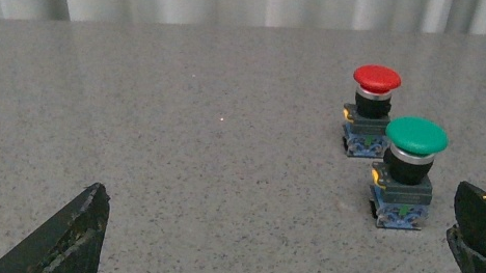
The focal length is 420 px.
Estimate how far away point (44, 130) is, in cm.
39.8
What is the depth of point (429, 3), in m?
0.649
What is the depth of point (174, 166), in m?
0.353
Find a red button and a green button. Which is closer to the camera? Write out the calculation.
Red button: at (375, 78), depth ≈ 33.6 cm
Green button: at (414, 135), depth ≈ 26.4 cm
Compare the depths: 26.4 < 33.6
Answer: green button
